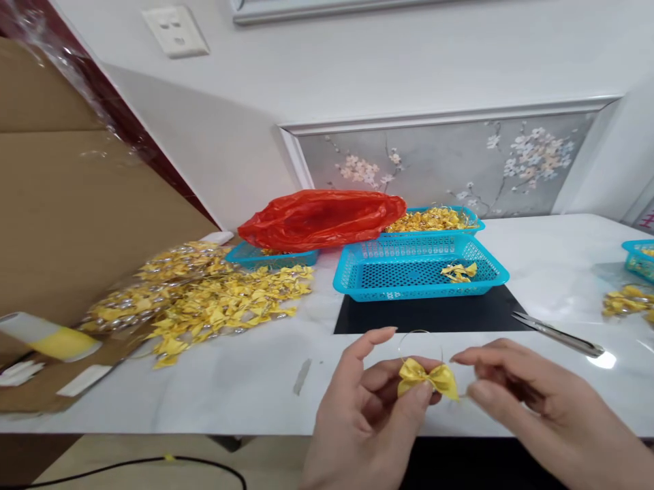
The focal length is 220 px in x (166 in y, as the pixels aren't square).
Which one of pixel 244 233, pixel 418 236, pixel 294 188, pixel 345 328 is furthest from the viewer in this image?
pixel 294 188

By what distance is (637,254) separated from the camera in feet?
0.829

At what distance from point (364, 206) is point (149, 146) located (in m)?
0.577

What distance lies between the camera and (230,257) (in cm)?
56.2

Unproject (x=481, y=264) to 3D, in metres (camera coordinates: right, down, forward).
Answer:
(0.282, 0.049, 0.346)

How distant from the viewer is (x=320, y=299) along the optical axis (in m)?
0.418

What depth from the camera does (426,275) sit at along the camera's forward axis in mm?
403

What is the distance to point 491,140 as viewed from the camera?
457 millimetres

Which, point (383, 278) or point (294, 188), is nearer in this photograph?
point (383, 278)

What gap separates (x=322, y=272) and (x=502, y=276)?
0.353 metres

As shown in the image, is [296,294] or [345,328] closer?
[345,328]

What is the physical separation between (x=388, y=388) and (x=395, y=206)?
0.425m

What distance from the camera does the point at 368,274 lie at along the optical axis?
44.9 cm

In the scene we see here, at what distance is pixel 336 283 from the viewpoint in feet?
1.188

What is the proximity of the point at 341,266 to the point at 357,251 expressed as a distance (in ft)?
0.320

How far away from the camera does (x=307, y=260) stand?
0.525 meters

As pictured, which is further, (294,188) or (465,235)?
(294,188)

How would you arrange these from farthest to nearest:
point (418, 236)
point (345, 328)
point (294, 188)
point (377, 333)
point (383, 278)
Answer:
point (294, 188)
point (418, 236)
point (383, 278)
point (345, 328)
point (377, 333)

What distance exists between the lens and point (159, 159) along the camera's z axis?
693 millimetres

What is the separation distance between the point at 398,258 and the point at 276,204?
31.7 cm

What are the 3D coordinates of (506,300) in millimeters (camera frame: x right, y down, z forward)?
(292, 123, 296)

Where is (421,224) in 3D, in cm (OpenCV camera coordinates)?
(23.8, -7.0, 51.2)

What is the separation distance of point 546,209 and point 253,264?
0.844 m
